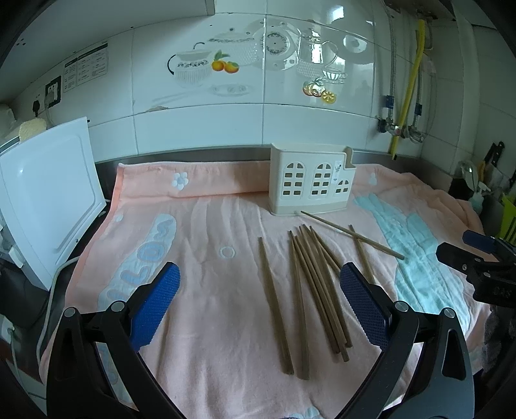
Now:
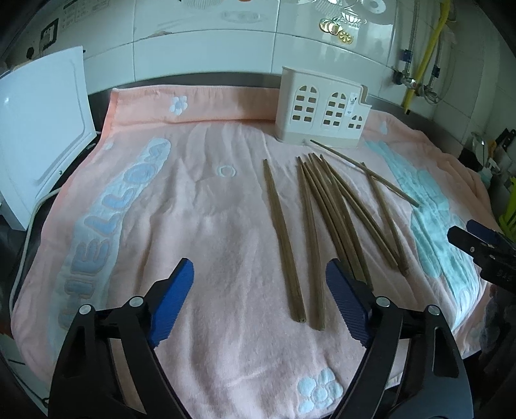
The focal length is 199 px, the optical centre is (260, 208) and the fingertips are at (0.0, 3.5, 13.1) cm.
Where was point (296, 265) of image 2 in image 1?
[286, 332]
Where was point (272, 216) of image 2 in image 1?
[265, 292]
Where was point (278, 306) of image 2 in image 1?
[271, 364]
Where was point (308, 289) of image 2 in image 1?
[296, 349]
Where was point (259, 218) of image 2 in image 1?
[255, 295]
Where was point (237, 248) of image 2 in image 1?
[238, 321]
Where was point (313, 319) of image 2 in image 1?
[299, 371]
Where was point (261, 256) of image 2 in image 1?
[257, 327]
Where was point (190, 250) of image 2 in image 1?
[201, 325]
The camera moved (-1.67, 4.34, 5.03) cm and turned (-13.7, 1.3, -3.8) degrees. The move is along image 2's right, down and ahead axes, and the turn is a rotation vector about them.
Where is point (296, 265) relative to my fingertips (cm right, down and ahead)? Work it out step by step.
In image 1: (286, 332)
Lens distortion: large, but it has little effect on this depth
Without the rotation = (286, 332) rotated by (13.7, -1.3, 3.8) degrees = (273, 274)
Shift in x = 273 - 296 = -23 px
Pixels from centre = 273 - 260 = 13 px
Depth = (focal length * move right - pixels from centre * move ahead) / shift = (199 * (-1.67) - 13 * 5.03) / (-23) = (-332.33 - 65.39) / (-23) = -397.72 / (-23) = 17.3 cm
Right of the camera ≈ 3.3 cm
Down from the camera ≈ 5.2 cm
Offset = (right, down, depth) - fingertips = (3.3, 5.2, 17.3) - (0.0, 3.5, 13.1) = (3.3, 1.7, 4.2) cm
Between the fingers? no
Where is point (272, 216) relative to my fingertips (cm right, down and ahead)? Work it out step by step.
In image 1: (265, 292)
Lens distortion: too large to triangulate
Depth ≈ 22.4 cm
Right of the camera = (x - centre x) * depth / focal length = (272 - 260) * 22.4 / 199 = 1.4 cm
Down from the camera = (y - centre y) * depth / focal length = (216 - 208) * 22.4 / 199 = 0.9 cm
Offset = (right, down, depth) - fingertips = (1.4, 0.9, 22.4) - (0.0, 3.5, 13.1) = (1.4, -2.6, 9.3) cm
Between the fingers? no
